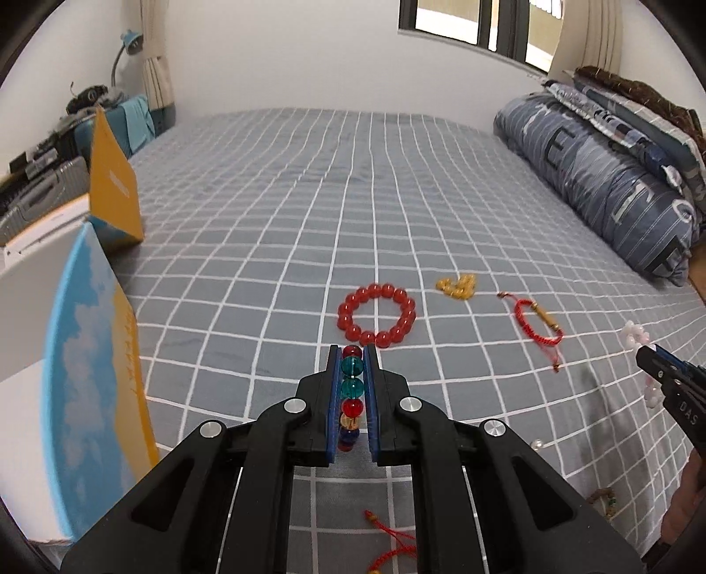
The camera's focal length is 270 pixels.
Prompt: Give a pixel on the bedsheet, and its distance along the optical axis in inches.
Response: column 274, row 247, 13 in

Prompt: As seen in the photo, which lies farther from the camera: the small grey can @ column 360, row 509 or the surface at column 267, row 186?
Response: Not in the image.

